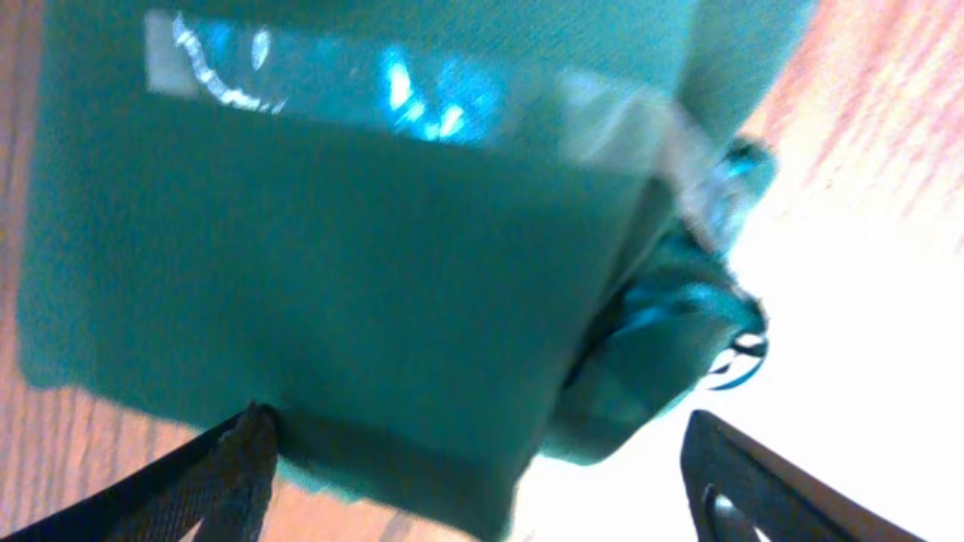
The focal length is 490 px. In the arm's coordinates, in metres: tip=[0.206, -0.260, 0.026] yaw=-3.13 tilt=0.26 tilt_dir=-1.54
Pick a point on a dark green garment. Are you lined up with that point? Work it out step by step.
Dark green garment: pixel (359, 277)
Going straight down, the gripper lands at: (476, 448)
Gap right in the picture ≈ -0.021 m
Gap up in the picture ≈ 0.034 m
Picture right, in the arm's axes = (cos(yaw), sin(yaw)) = (cos(-3.13), sin(-3.13)) = (-1.000, -0.012)
Picture up, in the arm's axes = (-sin(yaw), cos(yaw)) = (0.012, -1.000)
Move = gap right * picture right + gap up * picture up = -0.021 * (-1.000, -0.012) + 0.034 * (0.012, -1.000) = (0.021, -0.034) m
Goal = tip + move = (0.206, -0.260) + (0.021, -0.034) = (0.227, -0.294) m
Length of the move = sqrt(0.021^2 + (-0.034)^2) = 0.040 m
Lined up (within 0.02 m)? 0.040 >= 0.02, so no
